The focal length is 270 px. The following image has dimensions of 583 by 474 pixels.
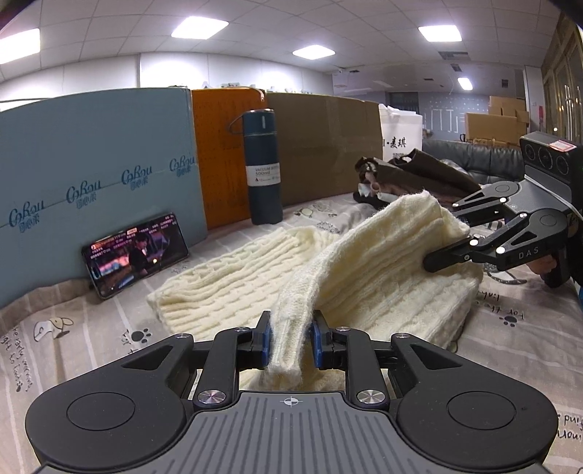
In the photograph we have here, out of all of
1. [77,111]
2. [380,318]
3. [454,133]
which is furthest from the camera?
[454,133]

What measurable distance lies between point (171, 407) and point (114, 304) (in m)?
0.292

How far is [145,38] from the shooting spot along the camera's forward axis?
93.44 inches

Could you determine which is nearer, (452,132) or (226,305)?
(226,305)

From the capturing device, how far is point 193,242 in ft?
1.529

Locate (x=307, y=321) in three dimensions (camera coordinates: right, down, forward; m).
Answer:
(0.007, 0.031, 0.119)

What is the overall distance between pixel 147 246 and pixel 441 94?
23.482ft

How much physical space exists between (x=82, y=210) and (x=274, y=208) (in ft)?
1.172

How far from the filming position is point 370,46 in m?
3.589

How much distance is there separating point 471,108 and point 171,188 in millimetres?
6893

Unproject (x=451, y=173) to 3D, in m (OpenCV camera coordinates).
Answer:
(0.321, -0.157, 0.468)

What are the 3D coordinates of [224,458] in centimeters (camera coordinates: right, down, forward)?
(-1.4, 4.2, 4.2)

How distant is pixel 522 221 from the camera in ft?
0.598

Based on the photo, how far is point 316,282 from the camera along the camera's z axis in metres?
0.144

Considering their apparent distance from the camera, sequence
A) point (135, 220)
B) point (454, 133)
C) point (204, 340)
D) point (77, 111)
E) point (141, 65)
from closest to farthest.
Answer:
point (204, 340)
point (77, 111)
point (135, 220)
point (141, 65)
point (454, 133)

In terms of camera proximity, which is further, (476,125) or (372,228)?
(476,125)

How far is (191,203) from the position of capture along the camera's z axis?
44.8 centimetres

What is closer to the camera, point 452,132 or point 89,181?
point 89,181

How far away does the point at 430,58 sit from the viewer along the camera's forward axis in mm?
3709

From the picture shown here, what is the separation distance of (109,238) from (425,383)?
38.8 cm

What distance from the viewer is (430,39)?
9.414 feet

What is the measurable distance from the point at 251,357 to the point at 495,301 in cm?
26.1

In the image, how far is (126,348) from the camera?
0.206 meters
